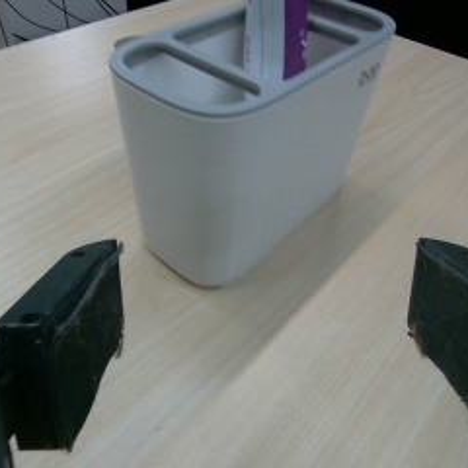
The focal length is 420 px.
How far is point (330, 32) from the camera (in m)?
0.220
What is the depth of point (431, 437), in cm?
18.7
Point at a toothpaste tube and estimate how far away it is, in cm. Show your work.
Location: (283, 59)
Edge pixels: (244, 40), (305, 40)
Size in the image = 305 − 244 = 61 px
Physical size ≈ 3.3 cm
Depth = focal length × physical size ÷ size in the image = 420 × 3.3 ÷ 61 = 22.7 cm
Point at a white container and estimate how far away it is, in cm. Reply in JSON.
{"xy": [240, 141], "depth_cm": 16.3}
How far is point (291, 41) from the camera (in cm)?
21.7
